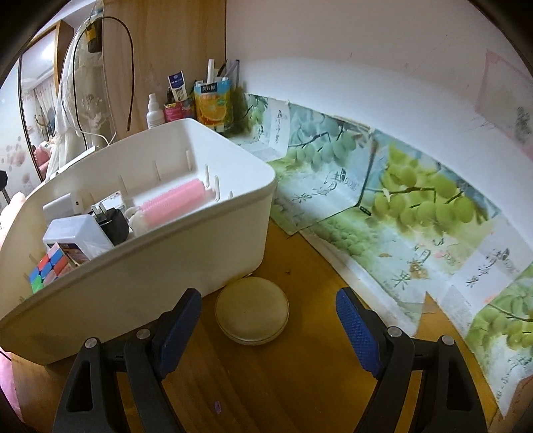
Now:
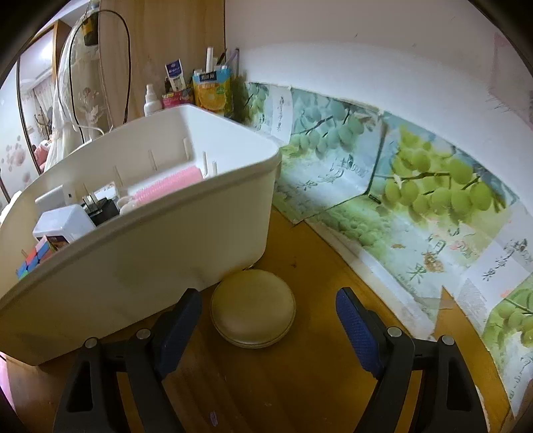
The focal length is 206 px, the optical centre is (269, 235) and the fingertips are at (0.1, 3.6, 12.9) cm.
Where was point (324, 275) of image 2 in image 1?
[315, 282]
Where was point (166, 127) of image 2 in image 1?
[169, 139]
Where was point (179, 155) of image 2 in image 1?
[182, 166]
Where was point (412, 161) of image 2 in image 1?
[400, 176]
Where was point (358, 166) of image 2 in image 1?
[350, 179]
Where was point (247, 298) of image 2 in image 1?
[247, 302]
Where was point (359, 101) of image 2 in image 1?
[352, 119]
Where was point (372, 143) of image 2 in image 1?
[363, 159]
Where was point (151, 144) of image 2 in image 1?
[154, 155]
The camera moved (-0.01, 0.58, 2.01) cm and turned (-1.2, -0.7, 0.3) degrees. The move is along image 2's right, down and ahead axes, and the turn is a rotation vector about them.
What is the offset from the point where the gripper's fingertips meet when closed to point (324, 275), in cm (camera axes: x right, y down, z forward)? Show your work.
Same point in image 1: (315, 282)
Lens distortion: small
Corrected for the turn = (315, 282) rotated by (1.2, 0.7, -0.3) degrees = (318, 277)
Shift in x = 318 - 324 = -6 px, too small to triangulate
Estimated depth ≈ 15.1 cm
Right of the camera = (x - centre x) * depth / focal length = (324 - 269) * 15.1 / 206 = 4.0 cm
Down from the camera = (y - centre y) * depth / focal length = (275 - 235) * 15.1 / 206 = 2.9 cm
From the fingertips = (right, down, depth) - fingertips = (4.0, 2.9, 15.1) - (0.1, 3.6, 12.9) = (3.9, -0.7, 2.2) cm
Would the fingertips close on that exact spot? no
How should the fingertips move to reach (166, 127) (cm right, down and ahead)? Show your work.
Same point in image 1: (169, 139)
Lens distortion: too large to triangulate
Estimated depth ≈ 23.6 cm
Right of the camera ≈ -14.7 cm
Down from the camera ≈ -15.4 cm
From the fingertips = (right, down, depth) - fingertips = (-14.7, -15.4, 23.6) - (0.1, 3.6, 12.9) = (-14.8, -19.0, 10.7) cm
Would the fingertips close on that exact spot? no
